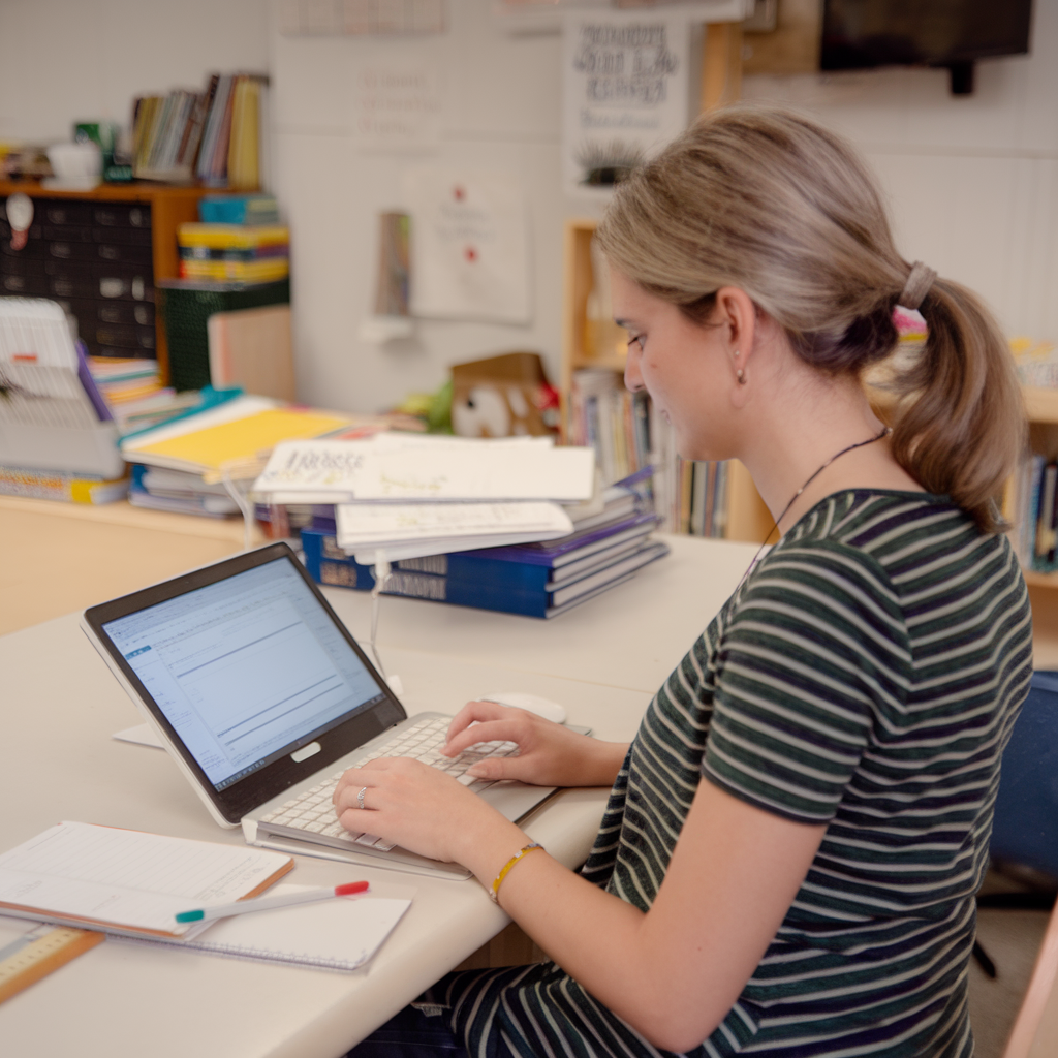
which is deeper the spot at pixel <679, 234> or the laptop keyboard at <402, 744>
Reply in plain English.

Of the spot at pixel <679, 234> and the laptop keyboard at <402, 744>, the one with the larger depth is the laptop keyboard at <402, 744>.

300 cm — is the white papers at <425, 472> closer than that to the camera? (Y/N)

Y

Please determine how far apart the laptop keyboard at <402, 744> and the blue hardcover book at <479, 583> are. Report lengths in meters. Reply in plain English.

The distance from the laptop keyboard at <402, 744> to the blue hardcover book at <479, 583> is 0.371 m.

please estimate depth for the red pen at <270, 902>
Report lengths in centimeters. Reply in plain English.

The red pen at <270, 902> sits 112.0 cm from the camera.

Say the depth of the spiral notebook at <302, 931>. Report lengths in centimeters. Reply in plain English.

The depth of the spiral notebook at <302, 931> is 110.3 cm.

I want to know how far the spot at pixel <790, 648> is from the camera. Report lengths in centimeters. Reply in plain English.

Measured from the camera, the spot at pixel <790, 648> is 102.9 cm away.

